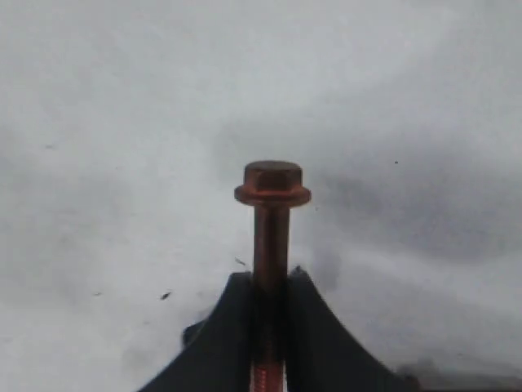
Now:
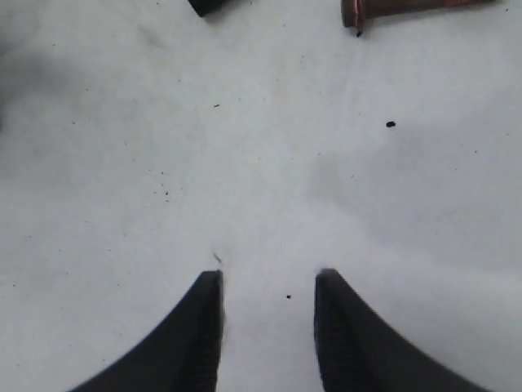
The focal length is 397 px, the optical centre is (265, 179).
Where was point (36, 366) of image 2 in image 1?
out of view
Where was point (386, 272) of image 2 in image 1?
out of view
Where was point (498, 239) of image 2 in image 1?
out of view
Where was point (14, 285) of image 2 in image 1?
out of view
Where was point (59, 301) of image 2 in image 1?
out of view
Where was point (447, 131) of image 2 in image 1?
out of view
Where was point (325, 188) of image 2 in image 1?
out of view
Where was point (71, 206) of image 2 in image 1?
out of view
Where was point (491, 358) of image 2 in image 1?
out of view
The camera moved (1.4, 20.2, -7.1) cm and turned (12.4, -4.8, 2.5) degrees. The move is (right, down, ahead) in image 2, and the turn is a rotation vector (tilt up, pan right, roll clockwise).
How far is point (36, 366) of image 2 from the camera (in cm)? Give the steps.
Same point in image 1: out of view, so can't triangulate
Depth ~ 25.0 cm
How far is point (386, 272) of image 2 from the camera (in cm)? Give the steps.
Same point in image 1: out of view, so can't triangulate
Depth ~ 20.4 cm
